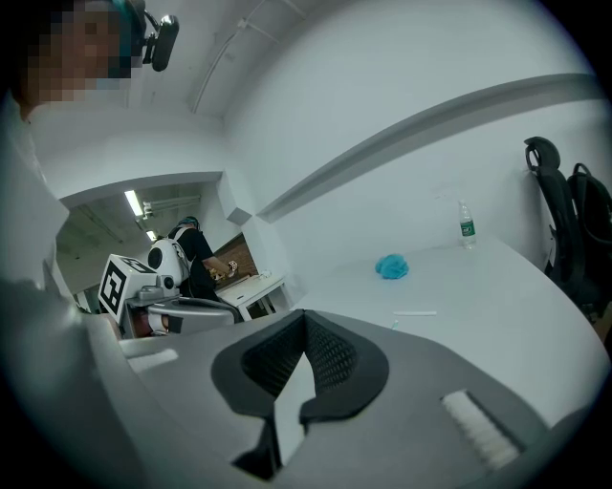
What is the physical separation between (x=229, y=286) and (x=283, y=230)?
128.5 centimetres

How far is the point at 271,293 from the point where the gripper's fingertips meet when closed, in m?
1.89

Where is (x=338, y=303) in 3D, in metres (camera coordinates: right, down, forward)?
(0.136, 0.267, 0.593)

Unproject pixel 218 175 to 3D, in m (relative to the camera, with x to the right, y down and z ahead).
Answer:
(-1.056, -0.801, 1.485)

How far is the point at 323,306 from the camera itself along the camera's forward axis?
610 mm

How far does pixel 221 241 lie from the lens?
101.77 inches

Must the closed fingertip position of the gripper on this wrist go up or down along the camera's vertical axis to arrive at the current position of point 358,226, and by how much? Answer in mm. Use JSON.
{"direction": "up", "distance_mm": 170}

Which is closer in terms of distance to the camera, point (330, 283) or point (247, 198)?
point (330, 283)

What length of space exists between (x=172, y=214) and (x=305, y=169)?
4.62 metres

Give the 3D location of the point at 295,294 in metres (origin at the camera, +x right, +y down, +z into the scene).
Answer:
(-0.134, 0.652, 1.723)

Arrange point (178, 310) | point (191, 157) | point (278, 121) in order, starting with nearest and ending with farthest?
point (178, 310) < point (278, 121) < point (191, 157)

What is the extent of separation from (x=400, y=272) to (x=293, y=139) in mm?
1186

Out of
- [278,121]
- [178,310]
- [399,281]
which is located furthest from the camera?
[278,121]

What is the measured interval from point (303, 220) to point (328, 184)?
410 mm

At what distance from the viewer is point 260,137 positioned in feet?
3.97

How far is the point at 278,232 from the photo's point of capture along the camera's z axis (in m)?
1.62

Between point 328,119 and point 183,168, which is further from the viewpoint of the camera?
point 183,168

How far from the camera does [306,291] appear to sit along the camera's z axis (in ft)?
5.33

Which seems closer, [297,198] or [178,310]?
[178,310]

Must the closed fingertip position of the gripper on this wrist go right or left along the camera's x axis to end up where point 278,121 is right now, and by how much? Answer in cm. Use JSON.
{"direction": "left", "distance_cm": 23.9}

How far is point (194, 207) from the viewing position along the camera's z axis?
322.5 cm

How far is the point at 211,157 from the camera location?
1.36 m

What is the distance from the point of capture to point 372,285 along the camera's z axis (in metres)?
0.62

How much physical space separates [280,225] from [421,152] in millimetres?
1394

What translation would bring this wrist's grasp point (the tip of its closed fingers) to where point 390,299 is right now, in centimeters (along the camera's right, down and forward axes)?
(31.1, 15.6, 35.5)

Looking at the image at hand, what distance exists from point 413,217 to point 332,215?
607 millimetres

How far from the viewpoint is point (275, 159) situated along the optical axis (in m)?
1.18
